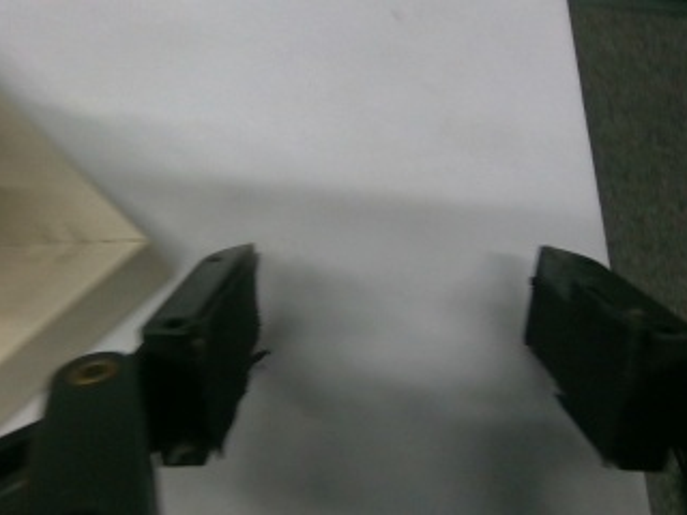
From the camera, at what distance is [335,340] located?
112 mm

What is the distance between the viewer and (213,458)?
0.101 metres

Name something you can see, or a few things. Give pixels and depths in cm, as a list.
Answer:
- grey floor (668,194): 85.9 cm

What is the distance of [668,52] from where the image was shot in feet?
3.295

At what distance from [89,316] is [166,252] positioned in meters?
0.024

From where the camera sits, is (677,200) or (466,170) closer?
(466,170)

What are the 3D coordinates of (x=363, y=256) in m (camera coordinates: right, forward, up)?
(0.005, 0.121, 0.000)

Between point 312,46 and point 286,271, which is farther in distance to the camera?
point 312,46

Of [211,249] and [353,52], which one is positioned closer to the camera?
[211,249]

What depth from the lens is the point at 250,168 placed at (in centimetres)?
13.1

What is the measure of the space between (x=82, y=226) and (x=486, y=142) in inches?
4.35

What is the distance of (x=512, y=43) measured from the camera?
0.497 feet

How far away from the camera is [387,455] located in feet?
0.337

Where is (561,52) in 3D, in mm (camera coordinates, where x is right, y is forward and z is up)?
(71, 150, 67)

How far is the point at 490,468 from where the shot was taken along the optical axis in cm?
10.2

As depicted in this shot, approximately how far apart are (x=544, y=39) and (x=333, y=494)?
0.150 metres

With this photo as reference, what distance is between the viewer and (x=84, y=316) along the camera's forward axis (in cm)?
10.6
